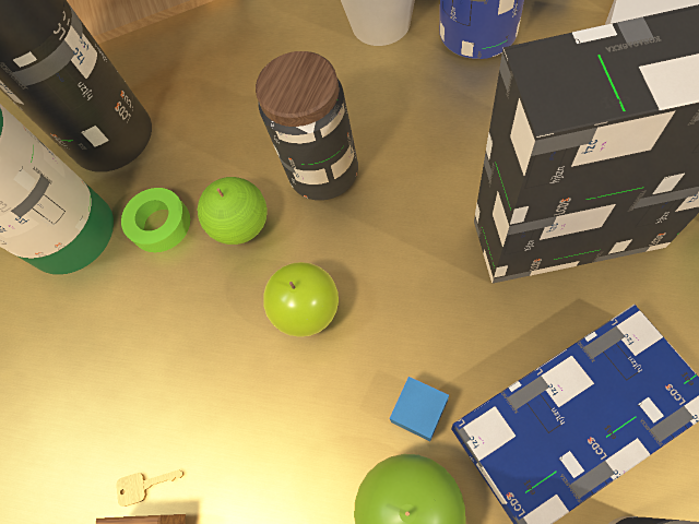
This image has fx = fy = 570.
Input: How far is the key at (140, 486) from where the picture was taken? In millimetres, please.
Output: 448
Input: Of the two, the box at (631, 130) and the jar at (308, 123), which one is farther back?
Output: jar
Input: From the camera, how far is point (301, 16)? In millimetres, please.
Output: 622
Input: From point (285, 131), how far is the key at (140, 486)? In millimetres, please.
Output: 298
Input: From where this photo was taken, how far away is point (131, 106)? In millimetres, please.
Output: 547
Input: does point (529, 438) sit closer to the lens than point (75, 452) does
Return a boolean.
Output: True
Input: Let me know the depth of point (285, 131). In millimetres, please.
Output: 431
